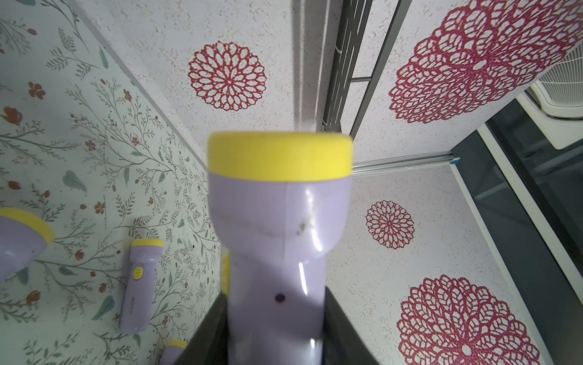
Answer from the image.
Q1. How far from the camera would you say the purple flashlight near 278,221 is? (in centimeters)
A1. 5.8 centimeters.

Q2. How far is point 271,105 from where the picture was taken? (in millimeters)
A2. 519 millimeters.

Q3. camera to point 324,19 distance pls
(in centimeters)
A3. 35.1 centimeters.

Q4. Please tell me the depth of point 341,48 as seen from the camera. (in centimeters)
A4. 36.0 centimeters.

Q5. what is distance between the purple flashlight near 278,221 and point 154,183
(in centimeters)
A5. 41.4 centimeters.

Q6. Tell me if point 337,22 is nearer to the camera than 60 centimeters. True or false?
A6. True.

